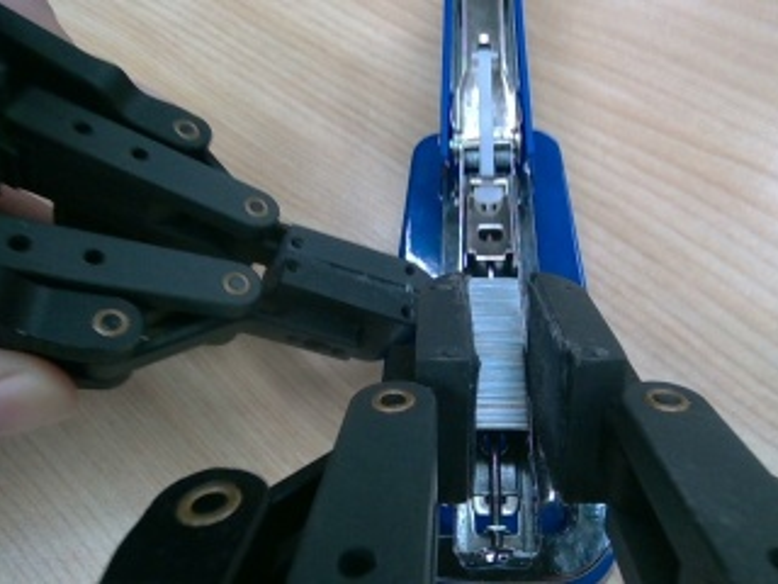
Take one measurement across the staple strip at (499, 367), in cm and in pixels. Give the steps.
True size: about 3.0 cm
Opposite edges: (494, 279), (504, 430)
Size in pixels = sqrt((504 - 494)^2 + (430 - 279)^2) = 151 px
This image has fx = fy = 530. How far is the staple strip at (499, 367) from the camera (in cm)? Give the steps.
Depth = focal length * true size / size in pixels = 530 * 3.0 / 151 = 10.5 cm
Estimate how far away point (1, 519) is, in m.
0.137
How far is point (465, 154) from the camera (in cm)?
14.2
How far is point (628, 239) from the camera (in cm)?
16.5
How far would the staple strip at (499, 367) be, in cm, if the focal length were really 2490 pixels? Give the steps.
Depth = focal length * true size / size in pixels = 2490 * 3.0 / 151 = 49.5 cm
